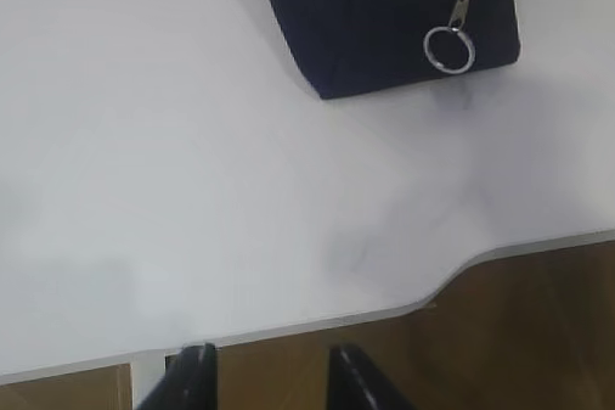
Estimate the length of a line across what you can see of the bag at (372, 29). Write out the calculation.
Physical span: about 15.1 cm
Edges: (281, 29), (517, 29)
Span in pixels = 517 - 281 = 236 px
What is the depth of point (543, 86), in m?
0.400
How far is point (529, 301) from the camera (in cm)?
114.4
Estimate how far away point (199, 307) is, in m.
0.339
